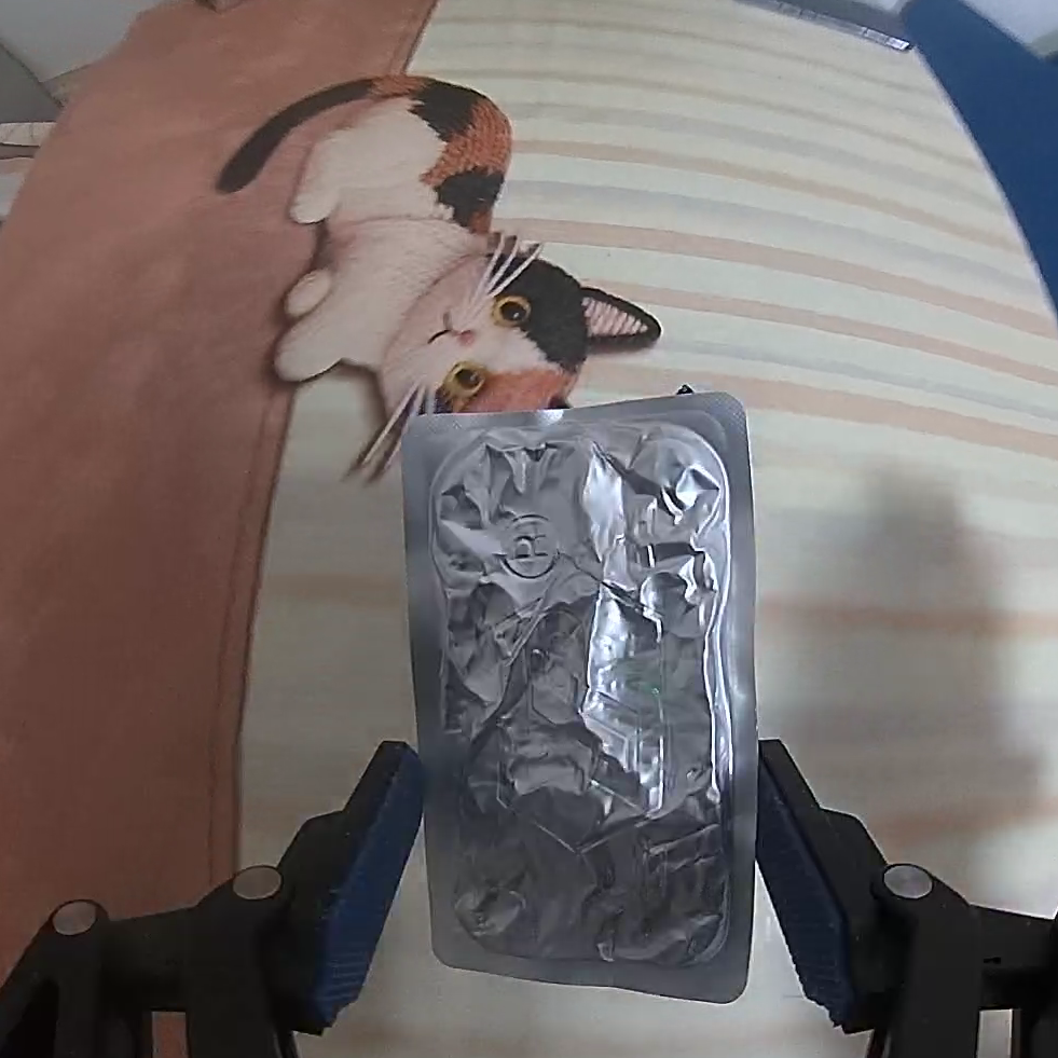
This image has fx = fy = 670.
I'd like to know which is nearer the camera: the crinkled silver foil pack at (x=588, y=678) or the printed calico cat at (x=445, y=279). crinkled silver foil pack
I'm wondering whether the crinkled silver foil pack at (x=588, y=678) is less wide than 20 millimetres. Nope.
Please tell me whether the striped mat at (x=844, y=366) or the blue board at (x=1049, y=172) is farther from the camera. blue board
